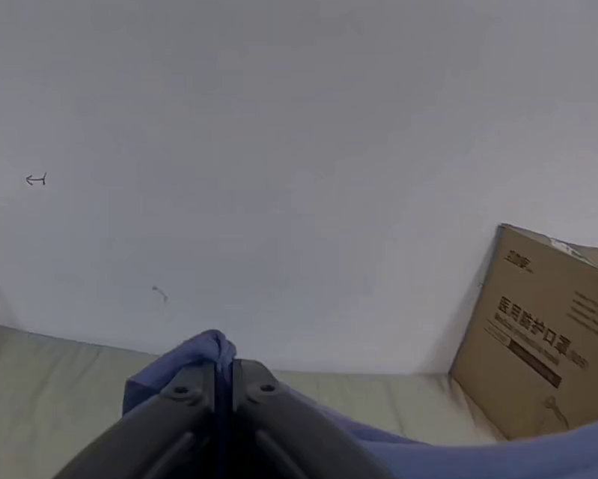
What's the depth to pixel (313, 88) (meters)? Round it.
Estimated at 0.94 m.
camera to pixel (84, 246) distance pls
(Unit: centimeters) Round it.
It's roughly 91 cm from the lens.
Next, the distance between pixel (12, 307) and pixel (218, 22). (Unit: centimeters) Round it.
86 cm or so.
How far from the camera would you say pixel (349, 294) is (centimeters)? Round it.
About 113 cm from the camera.
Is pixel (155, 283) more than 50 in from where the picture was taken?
No.
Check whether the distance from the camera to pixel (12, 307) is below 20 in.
No.
